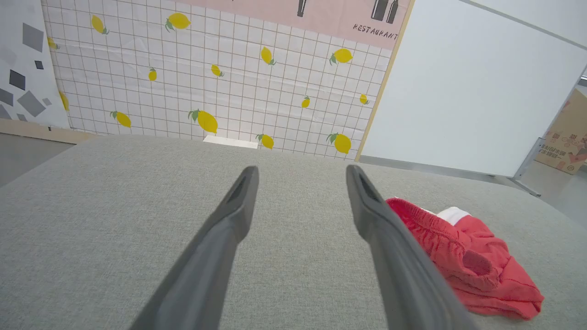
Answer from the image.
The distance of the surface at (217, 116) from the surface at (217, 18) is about 34.9 cm.
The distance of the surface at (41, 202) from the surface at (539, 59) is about 175.9 cm.
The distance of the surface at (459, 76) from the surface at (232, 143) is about 108.8 cm.
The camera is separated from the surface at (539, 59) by 100.8 cm.
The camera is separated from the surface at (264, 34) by 78.6 cm.
